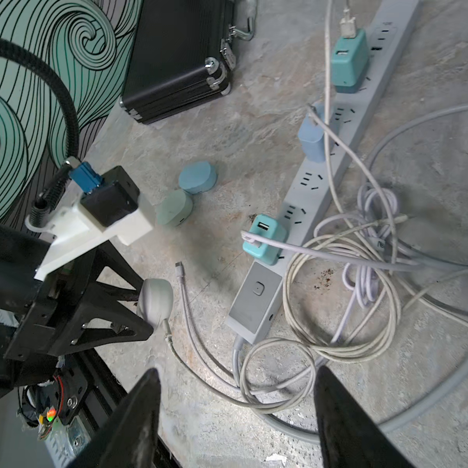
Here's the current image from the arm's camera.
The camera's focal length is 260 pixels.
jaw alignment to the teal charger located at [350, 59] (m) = right by 0.123 and up by 0.116
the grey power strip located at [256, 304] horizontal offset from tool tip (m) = right by 0.027
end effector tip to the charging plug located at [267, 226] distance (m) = 0.184
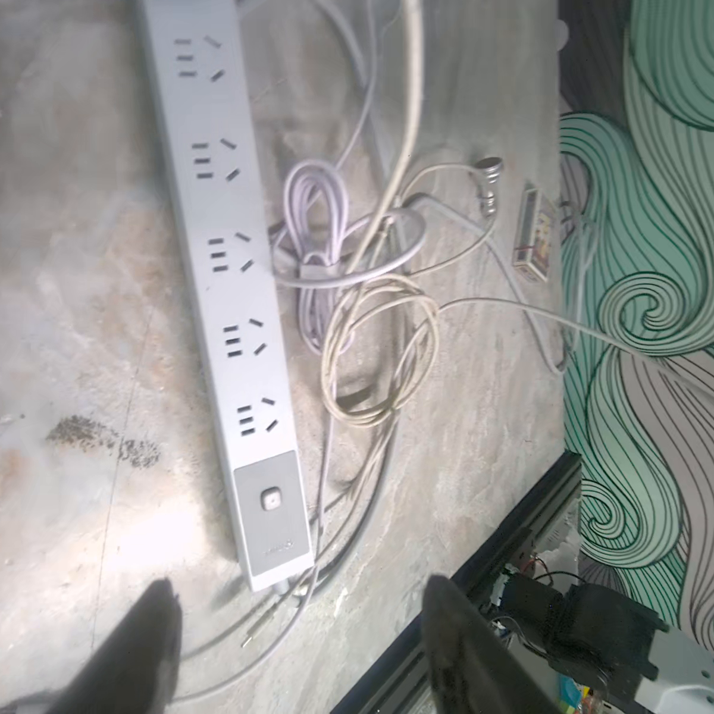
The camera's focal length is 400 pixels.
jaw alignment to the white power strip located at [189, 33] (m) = left by 0.051 and up by 0.134
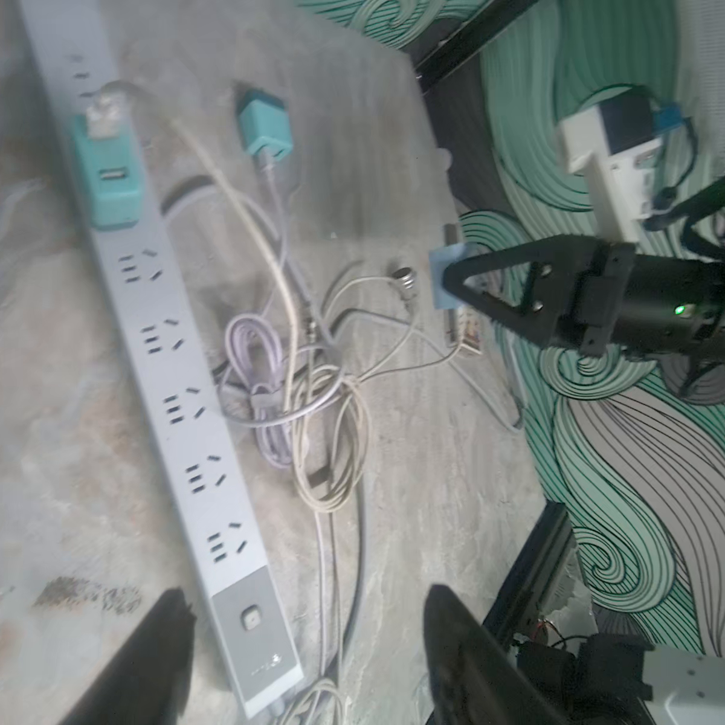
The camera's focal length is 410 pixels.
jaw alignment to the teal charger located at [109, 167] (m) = left by 0.098 and up by 0.081
